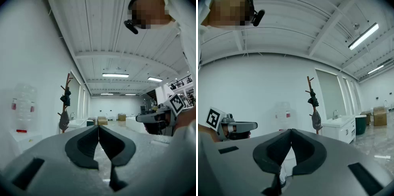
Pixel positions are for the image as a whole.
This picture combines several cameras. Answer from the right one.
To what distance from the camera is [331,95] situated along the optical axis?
6.773 ft

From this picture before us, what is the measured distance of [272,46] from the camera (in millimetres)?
1249

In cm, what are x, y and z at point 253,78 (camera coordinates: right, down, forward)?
(-91.0, -41.3, 107.8)

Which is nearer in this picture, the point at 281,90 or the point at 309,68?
the point at 281,90

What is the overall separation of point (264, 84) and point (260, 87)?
0.104 meters

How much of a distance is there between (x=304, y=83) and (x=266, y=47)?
4.425 feet

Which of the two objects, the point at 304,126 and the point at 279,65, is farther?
the point at 279,65

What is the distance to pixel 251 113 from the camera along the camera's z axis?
3.028ft

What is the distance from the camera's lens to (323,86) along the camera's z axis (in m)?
2.002

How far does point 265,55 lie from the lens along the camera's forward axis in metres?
1.324

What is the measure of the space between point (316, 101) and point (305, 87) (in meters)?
0.711

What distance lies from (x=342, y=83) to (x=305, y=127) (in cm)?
267.7

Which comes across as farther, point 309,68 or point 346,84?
point 346,84

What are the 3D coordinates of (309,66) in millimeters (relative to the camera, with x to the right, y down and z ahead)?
(429, -995, 1763)

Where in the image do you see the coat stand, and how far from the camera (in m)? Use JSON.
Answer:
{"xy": [312, 99], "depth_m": 0.871}

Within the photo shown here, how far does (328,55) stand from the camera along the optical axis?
5.904 feet

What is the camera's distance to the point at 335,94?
2.175 m

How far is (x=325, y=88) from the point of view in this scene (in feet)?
6.587
